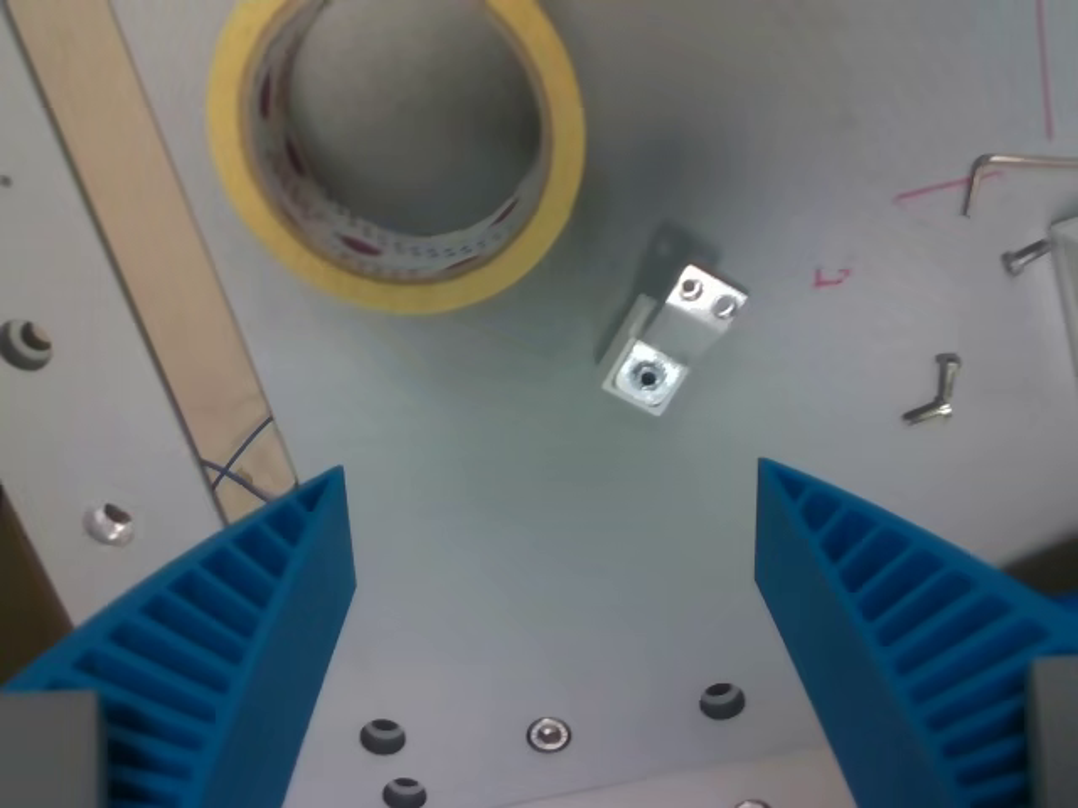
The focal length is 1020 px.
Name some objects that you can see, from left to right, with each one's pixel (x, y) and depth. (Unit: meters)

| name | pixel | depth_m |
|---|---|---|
| wooden strip | [32, 618] | 0.391 |
| wooden strip | [76, 51] | 0.310 |
| silver screw | [108, 524] | 0.377 |
| yellow tape roll | [258, 160] | 0.280 |
| silver screw | [546, 734] | 0.418 |
| silver screw | [645, 376] | 0.330 |
| small metal bracket | [657, 344] | 0.324 |
| silver screw | [689, 290] | 0.312 |
| silver screw | [725, 307] | 0.314 |
| metal hex key | [982, 162] | 0.327 |
| silver screw | [1014, 263] | 0.339 |

